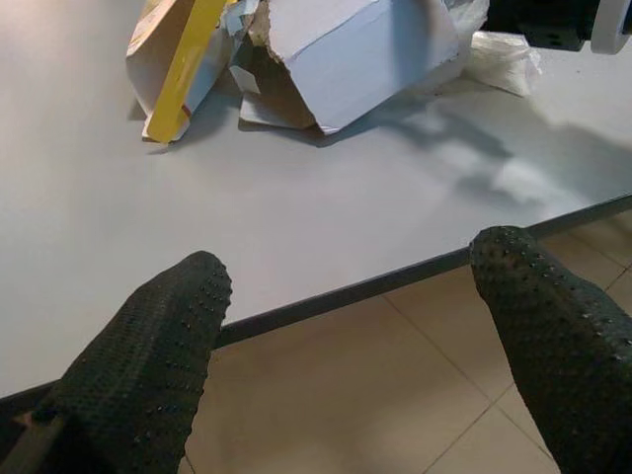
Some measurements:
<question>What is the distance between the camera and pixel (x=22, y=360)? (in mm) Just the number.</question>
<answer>157</answer>
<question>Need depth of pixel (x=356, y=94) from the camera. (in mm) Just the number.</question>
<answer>226</answer>
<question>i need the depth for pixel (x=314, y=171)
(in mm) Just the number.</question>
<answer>218</answer>
